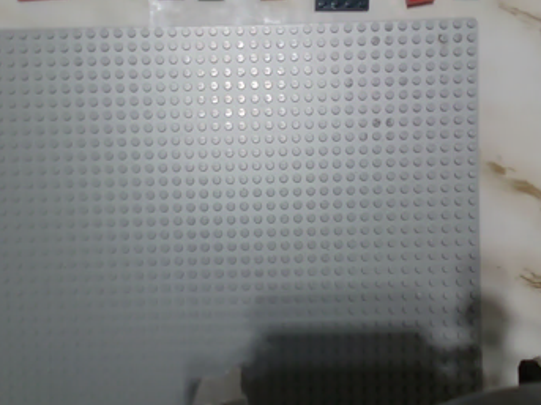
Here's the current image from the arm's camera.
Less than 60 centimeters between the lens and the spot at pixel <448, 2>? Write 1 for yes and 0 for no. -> 1
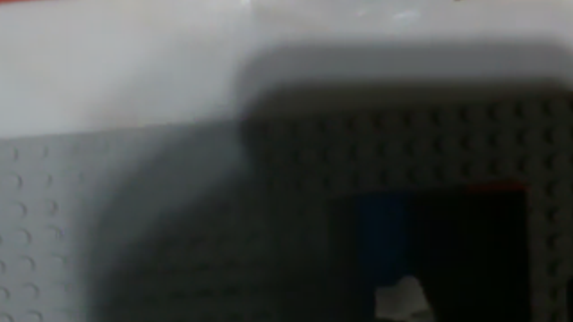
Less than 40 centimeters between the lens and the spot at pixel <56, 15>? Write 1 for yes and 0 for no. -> 1
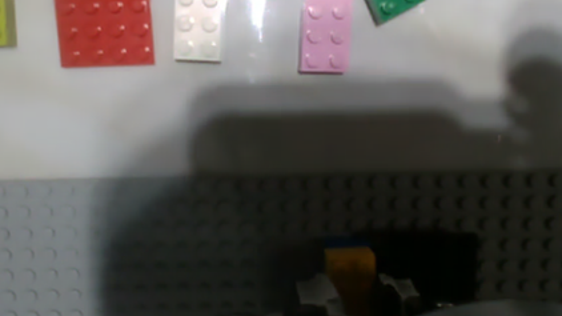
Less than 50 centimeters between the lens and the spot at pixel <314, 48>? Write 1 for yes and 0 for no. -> 1
